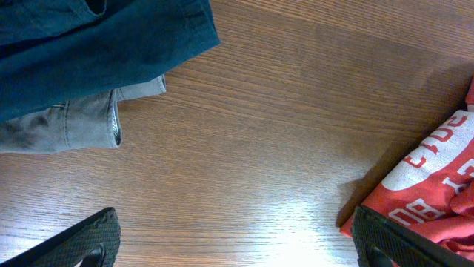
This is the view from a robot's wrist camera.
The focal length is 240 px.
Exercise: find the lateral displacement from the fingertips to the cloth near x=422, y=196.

The TCP must translate sideways to align with the cloth near x=422, y=196, by 8.3 in right.

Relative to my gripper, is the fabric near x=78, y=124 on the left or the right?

To line up with the fabric near x=78, y=124, the gripper must shift left.

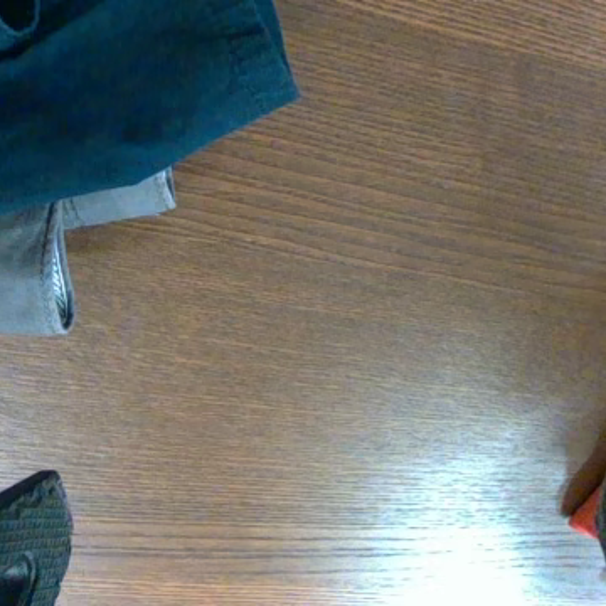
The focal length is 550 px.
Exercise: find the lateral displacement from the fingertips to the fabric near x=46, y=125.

The TCP must translate sideways to align with the fabric near x=46, y=125, by 3.3 in left.

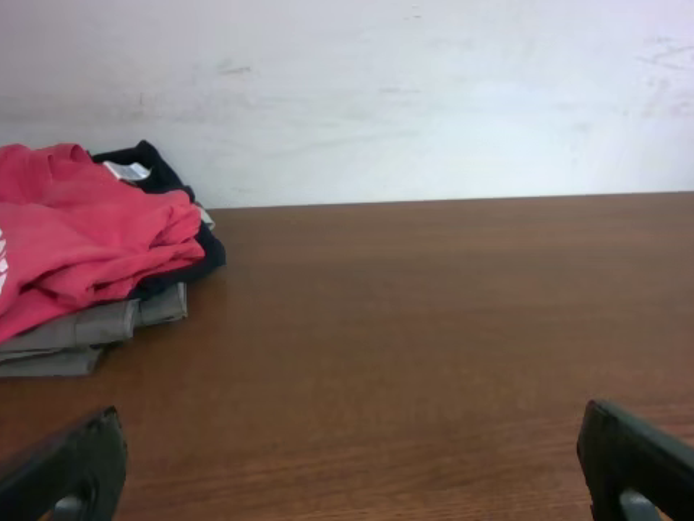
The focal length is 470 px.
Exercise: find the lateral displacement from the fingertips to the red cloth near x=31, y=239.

The TCP must translate sideways to align with the red cloth near x=31, y=239, by 9.6 in left.

